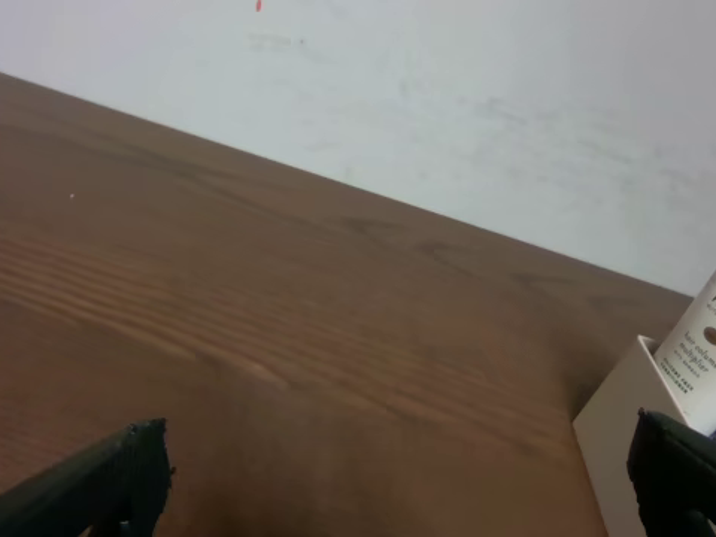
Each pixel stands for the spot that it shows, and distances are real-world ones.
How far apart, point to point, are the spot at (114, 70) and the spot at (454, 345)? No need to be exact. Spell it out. Fifty-two centimetres
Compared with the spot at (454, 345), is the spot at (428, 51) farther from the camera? Yep
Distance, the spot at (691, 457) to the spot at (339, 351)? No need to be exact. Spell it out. Thirty centimetres
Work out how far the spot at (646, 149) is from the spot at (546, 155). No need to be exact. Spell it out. Eleven centimetres
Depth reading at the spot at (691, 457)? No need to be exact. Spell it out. Seven centimetres
